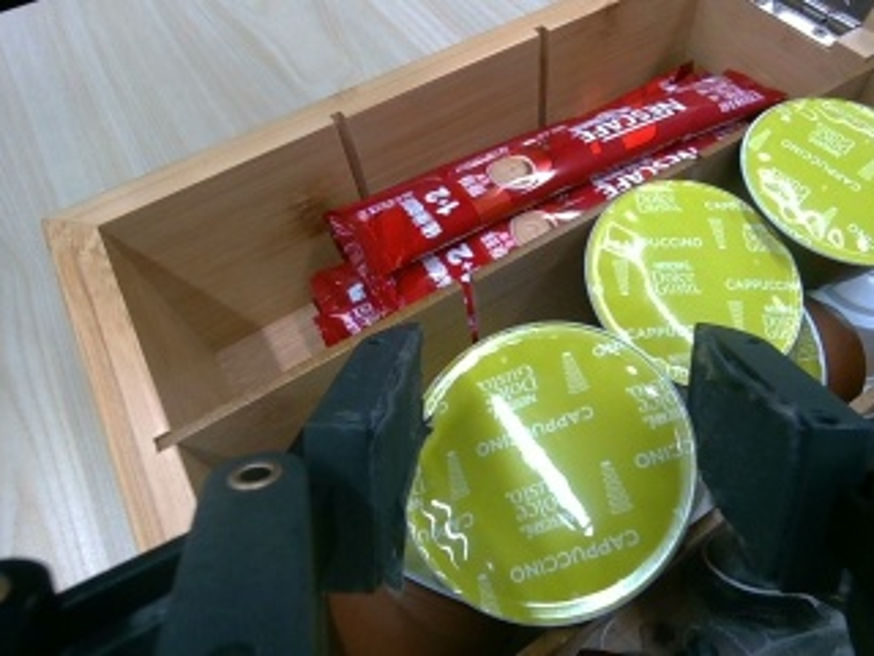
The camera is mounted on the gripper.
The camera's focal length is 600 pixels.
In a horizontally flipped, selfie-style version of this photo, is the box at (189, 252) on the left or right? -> Right
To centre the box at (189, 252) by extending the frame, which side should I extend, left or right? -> Left
